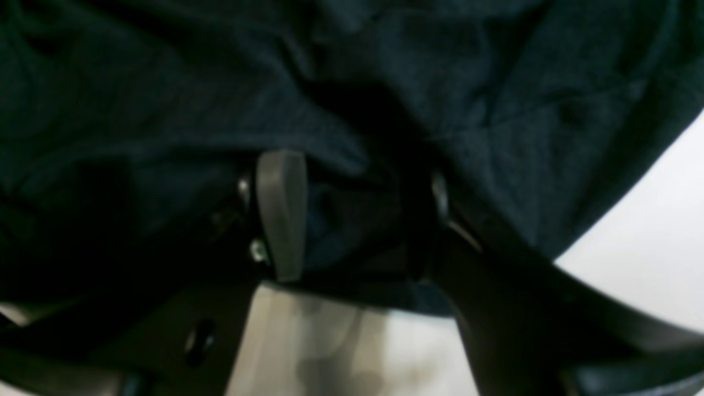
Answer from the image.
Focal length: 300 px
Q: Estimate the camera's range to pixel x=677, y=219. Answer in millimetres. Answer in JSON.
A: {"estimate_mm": 112}
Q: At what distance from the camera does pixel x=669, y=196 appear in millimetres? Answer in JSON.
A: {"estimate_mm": 112}
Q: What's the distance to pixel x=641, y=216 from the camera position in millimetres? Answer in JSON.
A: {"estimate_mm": 112}
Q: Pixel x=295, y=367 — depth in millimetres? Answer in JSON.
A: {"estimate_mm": 112}
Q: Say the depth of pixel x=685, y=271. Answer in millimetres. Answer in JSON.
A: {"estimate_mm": 112}
